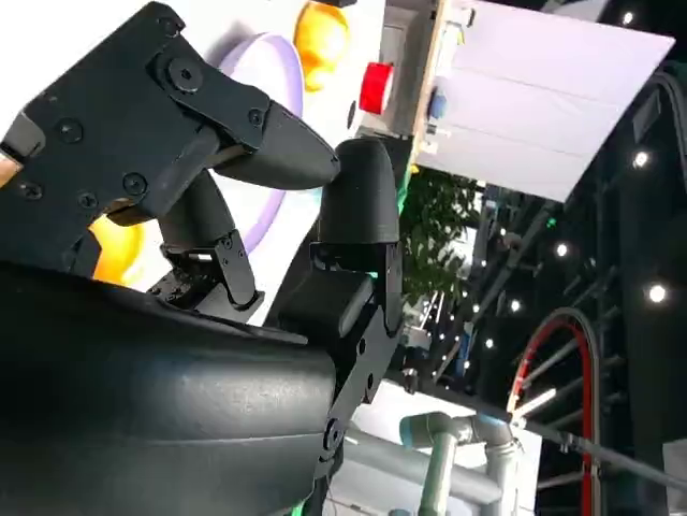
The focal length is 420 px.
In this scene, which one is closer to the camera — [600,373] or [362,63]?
[362,63]

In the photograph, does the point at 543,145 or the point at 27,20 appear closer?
the point at 27,20

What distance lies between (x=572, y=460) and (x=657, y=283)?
173.0cm

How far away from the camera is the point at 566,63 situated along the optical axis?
2119 mm

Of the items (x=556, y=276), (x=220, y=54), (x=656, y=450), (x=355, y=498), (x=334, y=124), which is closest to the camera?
(x=220, y=54)

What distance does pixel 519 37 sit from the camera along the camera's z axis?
2090mm

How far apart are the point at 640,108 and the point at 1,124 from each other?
4922 millimetres

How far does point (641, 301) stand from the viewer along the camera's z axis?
339.0 centimetres

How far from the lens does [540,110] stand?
7.541 ft

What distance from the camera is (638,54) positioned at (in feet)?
6.629

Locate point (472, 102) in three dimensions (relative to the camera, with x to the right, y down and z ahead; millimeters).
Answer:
(726, -898, 2355)

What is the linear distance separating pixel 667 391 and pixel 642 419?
297 mm

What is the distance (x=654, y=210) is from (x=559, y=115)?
1883mm

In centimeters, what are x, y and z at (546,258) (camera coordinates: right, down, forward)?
(245.7, -4.5, 506.7)

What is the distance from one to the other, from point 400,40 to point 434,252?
8.731ft

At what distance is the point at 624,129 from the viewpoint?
405.4 centimetres

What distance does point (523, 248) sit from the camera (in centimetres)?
517.7

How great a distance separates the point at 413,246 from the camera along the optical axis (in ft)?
15.152

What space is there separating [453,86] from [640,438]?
2.890 meters

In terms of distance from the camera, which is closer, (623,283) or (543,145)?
(543,145)

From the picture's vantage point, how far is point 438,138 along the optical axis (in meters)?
2.544

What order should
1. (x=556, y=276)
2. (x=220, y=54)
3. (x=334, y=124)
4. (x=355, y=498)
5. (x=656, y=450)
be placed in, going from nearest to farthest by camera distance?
(x=220, y=54) < (x=334, y=124) < (x=355, y=498) < (x=656, y=450) < (x=556, y=276)

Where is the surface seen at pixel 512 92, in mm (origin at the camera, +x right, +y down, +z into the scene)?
(918, -920, 2271)
